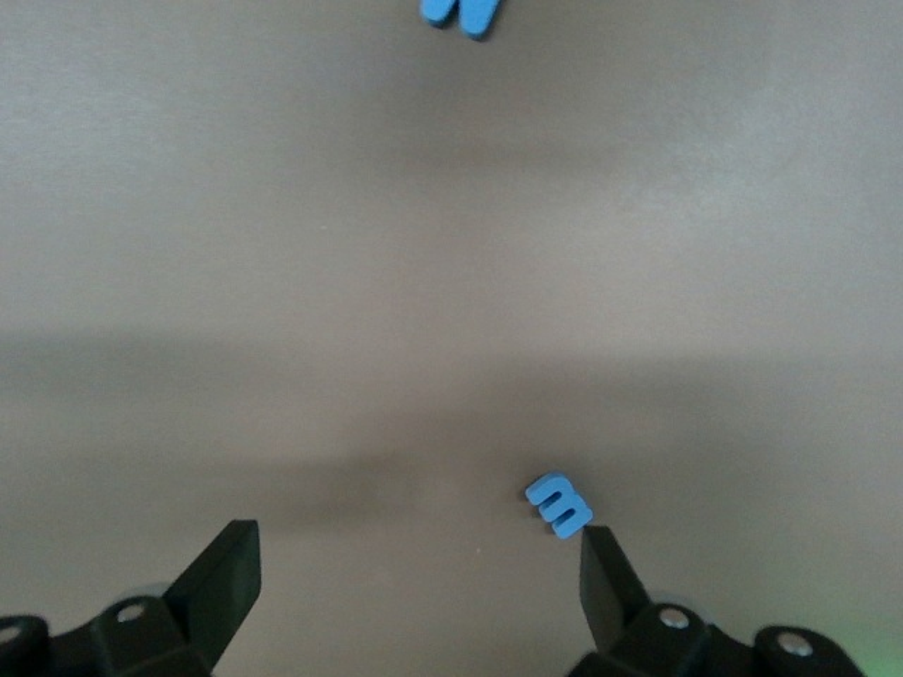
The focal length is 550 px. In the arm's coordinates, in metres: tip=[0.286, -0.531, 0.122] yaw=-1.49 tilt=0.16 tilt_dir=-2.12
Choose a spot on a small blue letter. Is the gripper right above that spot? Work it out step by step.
Small blue letter: pixel (566, 511)
Going straight down, the gripper lands at: (405, 417)
Gap right in the picture ≈ 0.089 m
Gap up in the picture ≈ -0.058 m
Picture right, in the arm's axes = (cos(yaw), sin(yaw)) = (cos(-1.49), sin(-1.49)) = (0.081, -0.997)
Picture up, in the arm's axes = (-sin(yaw), cos(yaw)) = (0.997, 0.081)
Move = gap right * picture right + gap up * picture up = 0.089 * (0.081, -0.997) + (-0.058) * (0.997, 0.081) = (-0.051, -0.093) m
Goal = tip + move = (0.286, -0.531) + (-0.051, -0.093) = (0.235, -0.624) m
Length of the move = sqrt((-0.051)^2 + (-0.093)^2) = 0.106 m
Lined up (within 0.02 m)? 0.106 >= 0.02, so no
